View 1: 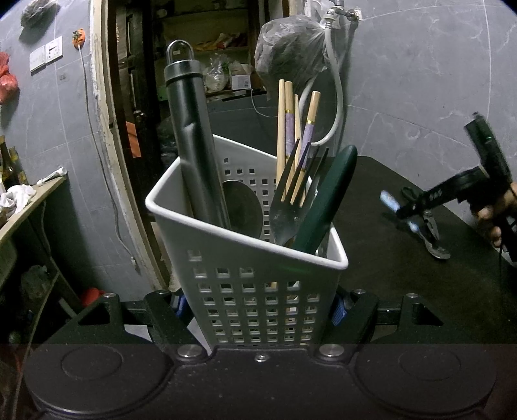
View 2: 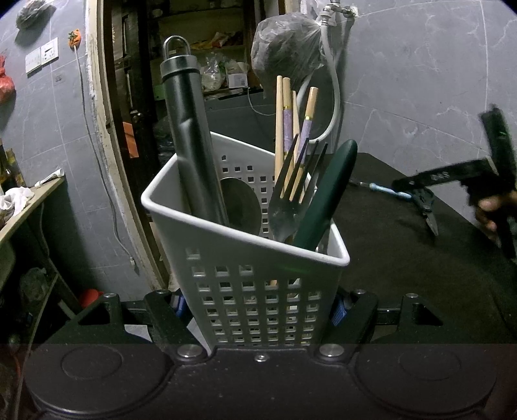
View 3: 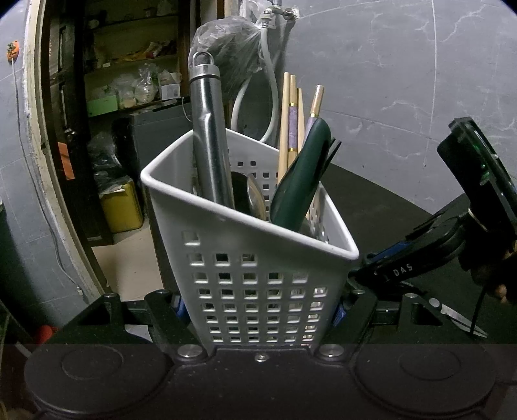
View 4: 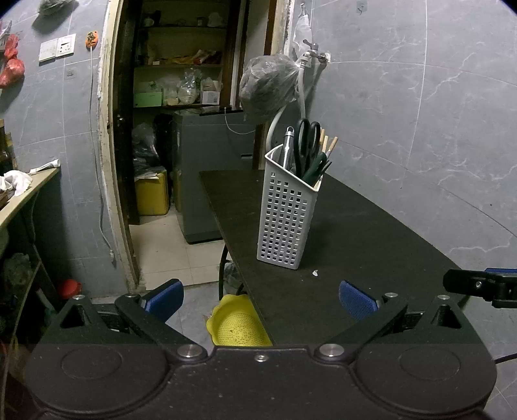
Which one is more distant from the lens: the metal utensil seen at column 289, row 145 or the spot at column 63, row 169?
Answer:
the spot at column 63, row 169
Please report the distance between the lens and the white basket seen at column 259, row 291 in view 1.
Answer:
10.7 cm
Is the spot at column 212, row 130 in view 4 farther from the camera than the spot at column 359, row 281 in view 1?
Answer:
yes
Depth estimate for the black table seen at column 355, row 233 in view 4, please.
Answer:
53.0 cm
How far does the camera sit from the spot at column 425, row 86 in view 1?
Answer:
38.9 cm
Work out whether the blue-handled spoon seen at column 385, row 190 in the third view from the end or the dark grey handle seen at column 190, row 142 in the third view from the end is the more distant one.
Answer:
the blue-handled spoon
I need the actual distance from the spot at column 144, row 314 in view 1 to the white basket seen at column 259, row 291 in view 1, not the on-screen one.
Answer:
5.5 cm
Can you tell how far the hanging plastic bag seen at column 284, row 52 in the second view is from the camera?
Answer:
55.9 cm
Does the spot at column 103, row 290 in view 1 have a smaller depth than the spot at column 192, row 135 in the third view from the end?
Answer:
no
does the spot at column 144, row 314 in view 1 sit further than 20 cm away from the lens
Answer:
no
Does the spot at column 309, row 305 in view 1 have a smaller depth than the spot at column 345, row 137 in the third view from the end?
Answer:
yes
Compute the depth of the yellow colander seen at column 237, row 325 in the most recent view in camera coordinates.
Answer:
70.4 cm
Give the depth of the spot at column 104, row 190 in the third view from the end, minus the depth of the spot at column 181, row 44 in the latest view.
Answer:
-75.8 cm
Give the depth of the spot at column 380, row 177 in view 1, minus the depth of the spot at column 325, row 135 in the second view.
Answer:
-26.9 cm
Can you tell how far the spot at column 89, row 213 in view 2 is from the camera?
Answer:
84.2 cm
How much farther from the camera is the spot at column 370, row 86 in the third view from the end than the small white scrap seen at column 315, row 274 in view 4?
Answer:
18.6 cm
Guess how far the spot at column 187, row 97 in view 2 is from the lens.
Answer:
10.9 cm
